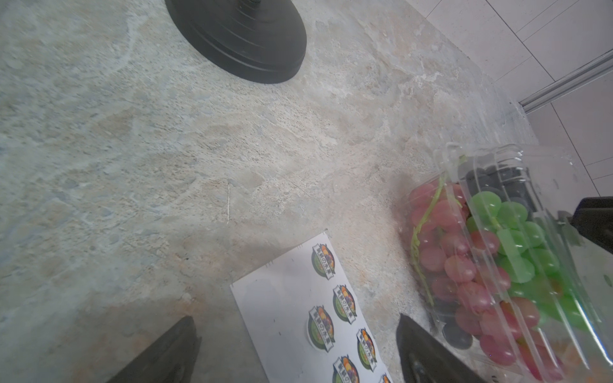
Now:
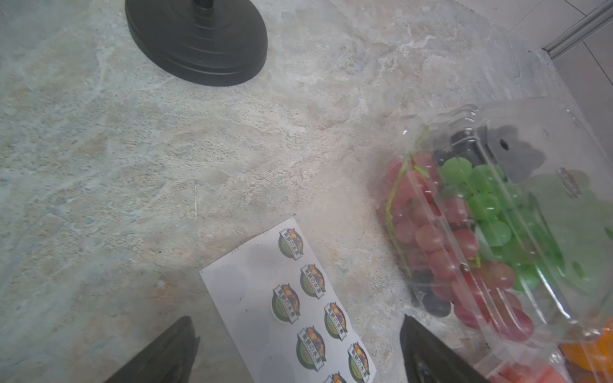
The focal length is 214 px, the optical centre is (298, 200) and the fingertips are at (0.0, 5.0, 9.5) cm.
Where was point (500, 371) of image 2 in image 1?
out of view
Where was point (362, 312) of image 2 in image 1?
[388, 340]
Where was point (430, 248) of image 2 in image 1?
[461, 279]
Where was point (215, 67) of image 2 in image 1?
[256, 61]
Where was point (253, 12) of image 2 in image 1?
[295, 14]
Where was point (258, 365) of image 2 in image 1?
out of view
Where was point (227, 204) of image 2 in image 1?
[261, 210]
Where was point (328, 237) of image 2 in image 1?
[357, 257]
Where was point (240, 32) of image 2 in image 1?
[283, 31]
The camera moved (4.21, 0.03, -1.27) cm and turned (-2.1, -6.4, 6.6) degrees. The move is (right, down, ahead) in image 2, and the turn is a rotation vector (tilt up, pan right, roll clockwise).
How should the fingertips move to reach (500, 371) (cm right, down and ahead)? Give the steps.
Match in image 1: out of view, so can't triangulate
Depth by eye ≈ 14.1 cm
Right of the camera ≈ 13.5 cm
Down from the camera ≈ 10.6 cm
From the fingertips = (right, down, depth) - fingertips = (13.5, 10.6, 14.1) - (0.0, 5.0, 9.5) = (13.5, 5.6, 4.6) cm
Would the fingertips close on that exact spot? no
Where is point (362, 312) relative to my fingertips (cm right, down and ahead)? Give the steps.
Match in image 1: (388, 340)
Lens distortion: small
With the camera's turn undone = (388, 340) rotated by (2.1, 6.4, -6.6) degrees = (431, 324)
Disparity in x = 431 - 362 = 69 px
Pixels from centre = 431 - 298 = 133 px
Depth = (focal length · move right - pixels from centre · move ahead) / disparity = (214 · 4.21 - 133 · (-1.27)) / 69 = (900.94 - (-168.91)) / 69 = 1069.85 / 69 = 15.5 cm
Right of the camera ≈ 4.7 cm
Down from the camera ≈ 7.6 cm
From the fingertips = (right, down, depth) - fingertips = (4.7, 7.6, 15.5) - (0.0, 5.0, 9.5) = (4.7, 2.6, 6.0) cm
Would the fingertips close on that exact spot? no
